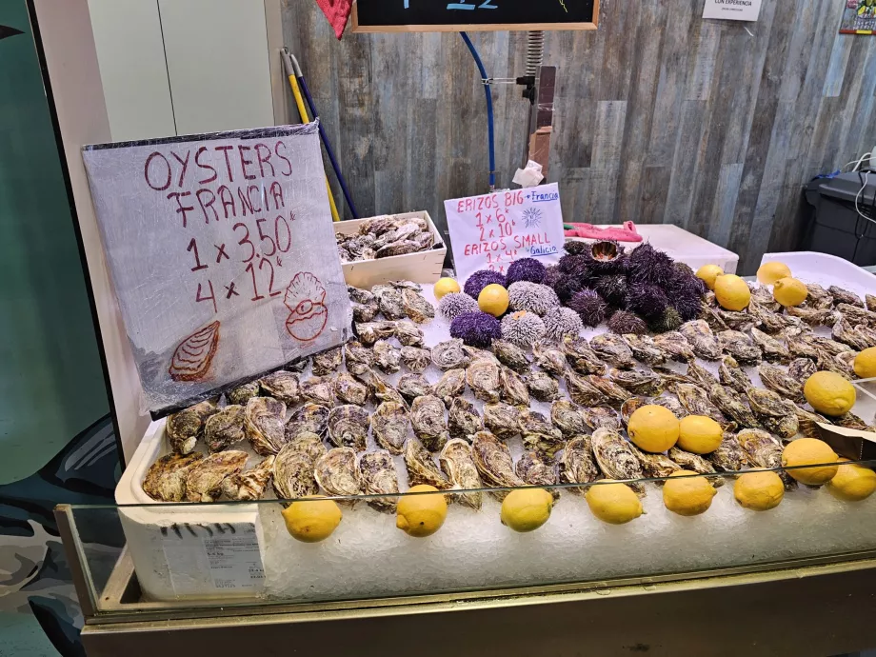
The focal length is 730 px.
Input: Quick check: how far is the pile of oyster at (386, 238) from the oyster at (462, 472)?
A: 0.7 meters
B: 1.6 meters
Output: A
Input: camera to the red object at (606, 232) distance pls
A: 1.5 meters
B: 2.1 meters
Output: B
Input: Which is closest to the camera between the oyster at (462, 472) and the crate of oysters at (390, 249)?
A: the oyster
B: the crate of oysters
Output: A
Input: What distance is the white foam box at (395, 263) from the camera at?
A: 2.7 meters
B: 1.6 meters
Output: B
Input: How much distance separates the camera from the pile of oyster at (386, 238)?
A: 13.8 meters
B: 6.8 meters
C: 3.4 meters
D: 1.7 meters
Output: D
